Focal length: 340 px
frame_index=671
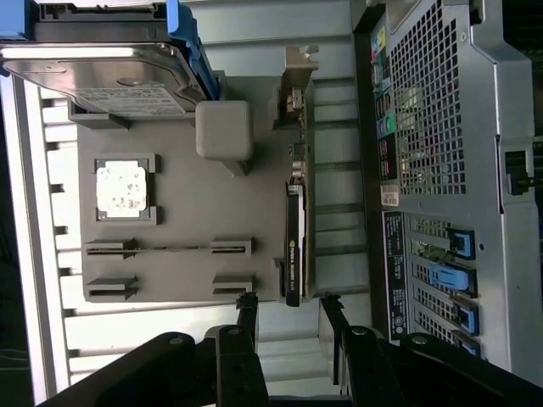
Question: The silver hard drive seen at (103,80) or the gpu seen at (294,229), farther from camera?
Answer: The gpu is further.

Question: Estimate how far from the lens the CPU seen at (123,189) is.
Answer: 11.5 inches, roughly.

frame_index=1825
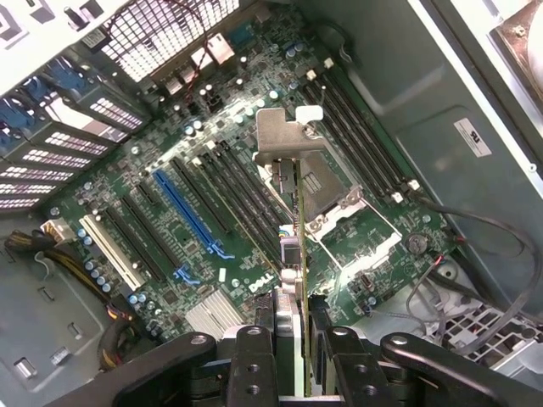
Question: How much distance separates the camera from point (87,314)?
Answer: 11.9 inches, roughly.

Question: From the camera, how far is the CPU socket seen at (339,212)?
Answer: It's 12.9 inches away.

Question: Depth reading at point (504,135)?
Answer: Somewhere near 7.5 inches.

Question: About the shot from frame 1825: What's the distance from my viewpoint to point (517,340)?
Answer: About 11.1 inches from the camera.

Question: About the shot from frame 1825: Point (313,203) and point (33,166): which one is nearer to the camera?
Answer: Point (33,166), I think.

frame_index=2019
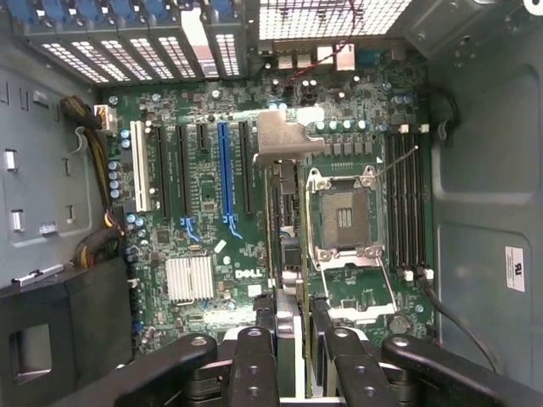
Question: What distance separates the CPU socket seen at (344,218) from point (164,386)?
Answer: Roughly 10.7 inches.

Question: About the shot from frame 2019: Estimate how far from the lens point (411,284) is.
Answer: Maybe 13.5 inches.

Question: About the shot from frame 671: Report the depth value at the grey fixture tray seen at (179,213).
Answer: The depth is 12.2 inches.

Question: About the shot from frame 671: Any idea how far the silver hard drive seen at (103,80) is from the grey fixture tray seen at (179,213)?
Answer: Approximately 5.5 inches.

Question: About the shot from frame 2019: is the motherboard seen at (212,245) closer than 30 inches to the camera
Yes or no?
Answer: Yes.

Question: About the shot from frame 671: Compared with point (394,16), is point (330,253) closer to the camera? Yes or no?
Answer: No.

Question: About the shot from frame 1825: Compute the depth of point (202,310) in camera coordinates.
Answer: Estimated at 13.0 inches.

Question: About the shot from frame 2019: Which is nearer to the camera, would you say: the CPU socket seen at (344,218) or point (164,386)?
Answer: I'd say point (164,386).

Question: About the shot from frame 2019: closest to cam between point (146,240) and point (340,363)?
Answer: The closer one is point (340,363).

